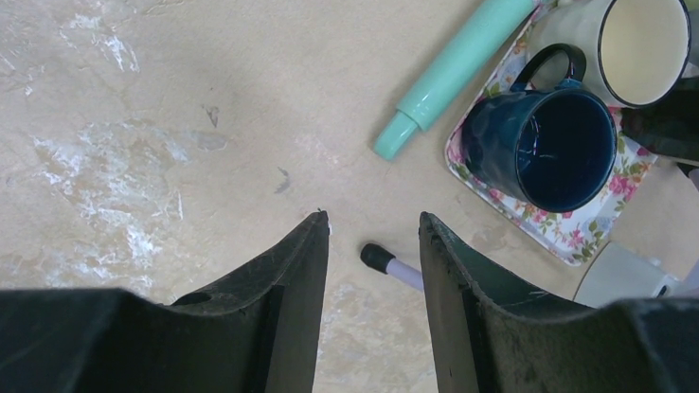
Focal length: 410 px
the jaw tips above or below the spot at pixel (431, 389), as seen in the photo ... above
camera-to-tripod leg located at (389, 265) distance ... 32.8 cm
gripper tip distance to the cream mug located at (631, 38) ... 31.9 cm
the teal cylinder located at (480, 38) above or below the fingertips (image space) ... above
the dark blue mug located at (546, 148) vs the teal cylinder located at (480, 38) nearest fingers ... the teal cylinder
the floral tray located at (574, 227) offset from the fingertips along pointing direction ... 16.4 cm
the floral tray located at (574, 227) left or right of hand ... right
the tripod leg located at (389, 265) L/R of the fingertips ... right
